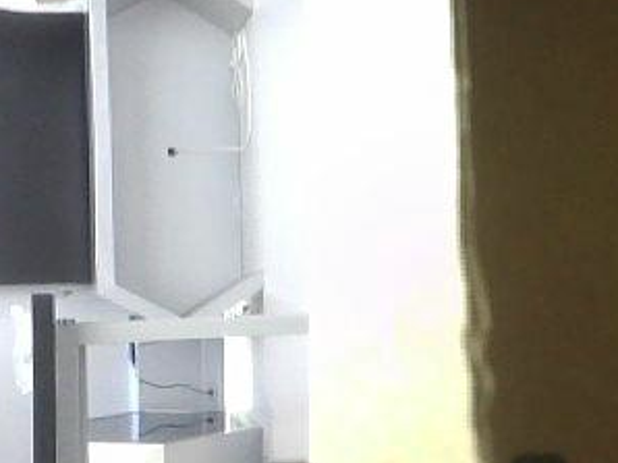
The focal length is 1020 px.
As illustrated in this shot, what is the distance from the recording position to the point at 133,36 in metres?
5.43

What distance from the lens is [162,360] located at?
18.464 feet

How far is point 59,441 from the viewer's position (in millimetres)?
2440

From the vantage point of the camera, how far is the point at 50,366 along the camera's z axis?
2.39m

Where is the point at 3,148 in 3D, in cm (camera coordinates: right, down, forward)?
(-143.4, -38.9, 504.1)

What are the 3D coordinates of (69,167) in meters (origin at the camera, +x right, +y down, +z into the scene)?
(-1.142, -0.307, 5.085)

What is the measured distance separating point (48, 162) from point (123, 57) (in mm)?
719

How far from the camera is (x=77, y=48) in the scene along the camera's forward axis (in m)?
5.19

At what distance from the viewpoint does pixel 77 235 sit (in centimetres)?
503.5

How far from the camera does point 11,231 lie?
16.334ft

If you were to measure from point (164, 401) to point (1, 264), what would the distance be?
1.20 m

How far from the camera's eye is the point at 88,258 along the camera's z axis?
5.03 metres

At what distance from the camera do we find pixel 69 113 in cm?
513.8

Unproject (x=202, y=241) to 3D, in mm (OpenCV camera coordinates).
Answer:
(-541, 54, 5306)
